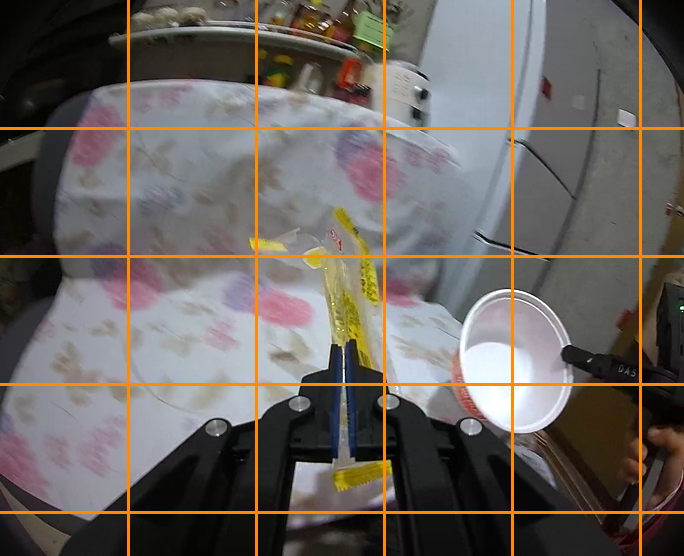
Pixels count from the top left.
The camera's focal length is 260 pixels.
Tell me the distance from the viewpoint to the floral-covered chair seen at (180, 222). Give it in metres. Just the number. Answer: 0.318
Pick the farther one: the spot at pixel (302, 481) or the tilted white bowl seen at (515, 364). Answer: tilted white bowl seen at (515, 364)
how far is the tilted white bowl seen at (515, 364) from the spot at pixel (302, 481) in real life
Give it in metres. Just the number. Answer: 0.252
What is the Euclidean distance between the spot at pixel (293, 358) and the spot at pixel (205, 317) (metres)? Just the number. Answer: 0.146
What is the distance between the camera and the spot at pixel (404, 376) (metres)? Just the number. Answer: 0.338
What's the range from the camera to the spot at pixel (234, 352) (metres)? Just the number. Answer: 0.298
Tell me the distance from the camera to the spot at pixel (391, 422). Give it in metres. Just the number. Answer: 0.071
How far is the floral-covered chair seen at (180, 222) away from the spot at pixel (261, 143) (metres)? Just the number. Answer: 0.165
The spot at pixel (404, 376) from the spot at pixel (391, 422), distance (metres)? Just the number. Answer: 0.288
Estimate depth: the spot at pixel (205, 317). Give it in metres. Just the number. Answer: 0.342
